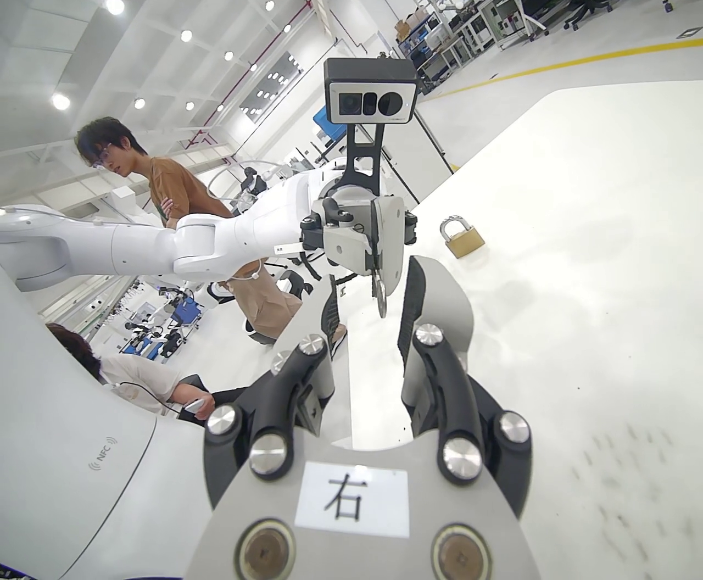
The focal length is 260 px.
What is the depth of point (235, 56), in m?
4.778
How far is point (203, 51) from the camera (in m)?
4.103
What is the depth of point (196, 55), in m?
4.089
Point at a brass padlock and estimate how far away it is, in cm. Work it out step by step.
Pixel: (467, 240)
Endpoints: (446, 244), (472, 226)
Apparent size = sqrt((472 - 446)^2 + (244 - 226)^2) = 32 px
Real size: about 4.3 cm
Distance from the camera = focal length * real size / apparent size = 260 * 4.3 / 32 = 34.9 cm
